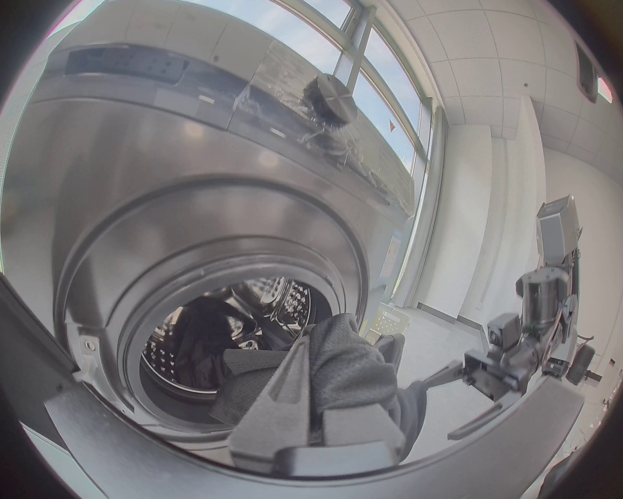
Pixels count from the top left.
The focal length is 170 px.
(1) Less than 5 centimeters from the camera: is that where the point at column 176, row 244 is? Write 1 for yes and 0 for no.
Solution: 0
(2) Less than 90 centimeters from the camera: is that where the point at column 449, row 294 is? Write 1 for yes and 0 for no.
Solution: 0
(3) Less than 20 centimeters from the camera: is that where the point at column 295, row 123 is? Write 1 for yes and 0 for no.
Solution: 1
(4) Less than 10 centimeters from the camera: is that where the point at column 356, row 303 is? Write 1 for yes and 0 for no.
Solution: 0
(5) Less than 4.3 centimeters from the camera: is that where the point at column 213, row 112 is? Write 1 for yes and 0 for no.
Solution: 0
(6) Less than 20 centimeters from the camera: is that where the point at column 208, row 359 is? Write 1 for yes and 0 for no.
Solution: 0
